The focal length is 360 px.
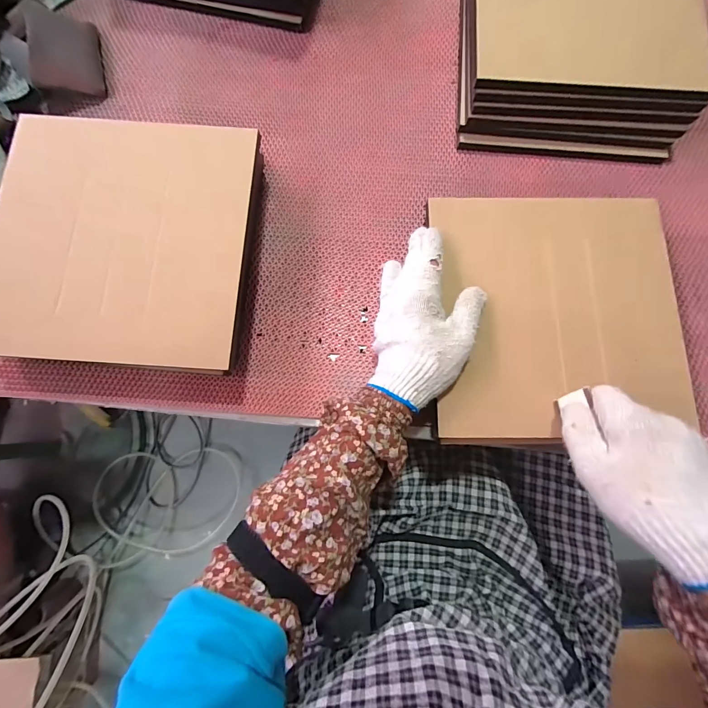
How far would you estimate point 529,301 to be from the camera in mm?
357

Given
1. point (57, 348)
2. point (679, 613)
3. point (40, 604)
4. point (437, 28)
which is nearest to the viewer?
point (679, 613)

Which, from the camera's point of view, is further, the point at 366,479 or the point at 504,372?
the point at 504,372

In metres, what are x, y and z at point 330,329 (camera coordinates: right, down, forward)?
(-0.026, -0.028, 0.385)

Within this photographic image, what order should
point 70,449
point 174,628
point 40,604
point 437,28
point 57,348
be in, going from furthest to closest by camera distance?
point 70,449
point 40,604
point 437,28
point 57,348
point 174,628

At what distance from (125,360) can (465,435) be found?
1.067ft

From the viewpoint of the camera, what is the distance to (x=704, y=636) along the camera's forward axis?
0.239 m

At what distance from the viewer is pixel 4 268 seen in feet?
1.024

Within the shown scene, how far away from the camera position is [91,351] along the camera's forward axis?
0.321 meters

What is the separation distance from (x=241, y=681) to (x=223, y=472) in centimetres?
93.7

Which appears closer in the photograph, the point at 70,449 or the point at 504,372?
the point at 504,372

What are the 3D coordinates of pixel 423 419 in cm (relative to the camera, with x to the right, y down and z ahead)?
(7.1, 6.6, 37.4)

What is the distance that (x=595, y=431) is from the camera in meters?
0.286

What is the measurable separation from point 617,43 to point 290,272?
16.61 inches

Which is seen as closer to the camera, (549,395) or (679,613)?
(679,613)

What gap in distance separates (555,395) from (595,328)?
8.2cm

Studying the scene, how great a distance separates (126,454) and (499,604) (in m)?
1.032

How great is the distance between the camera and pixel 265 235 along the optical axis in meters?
0.395

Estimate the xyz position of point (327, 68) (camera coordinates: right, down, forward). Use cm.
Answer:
(-3.3, -35.6, 42.1)

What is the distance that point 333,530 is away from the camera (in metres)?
0.284

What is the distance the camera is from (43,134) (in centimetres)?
31.5

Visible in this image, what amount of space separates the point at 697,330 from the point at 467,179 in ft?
0.983

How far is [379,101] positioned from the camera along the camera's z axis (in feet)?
1.387
